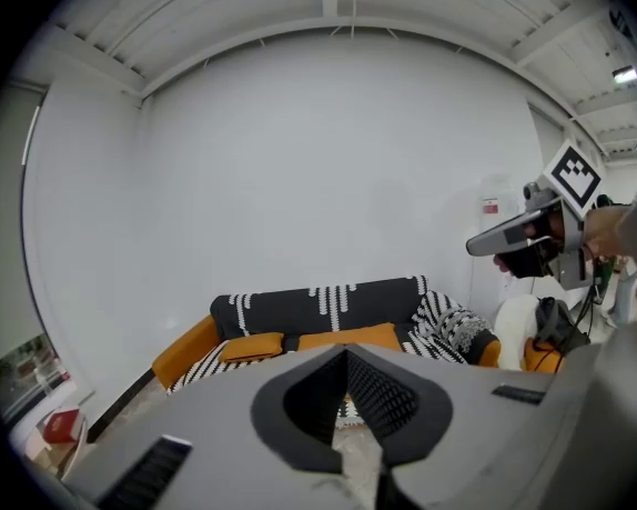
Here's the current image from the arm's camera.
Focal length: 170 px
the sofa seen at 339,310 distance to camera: 39 in
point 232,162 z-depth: 39 in
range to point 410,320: 36 in
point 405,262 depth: 39 in
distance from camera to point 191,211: 42 in
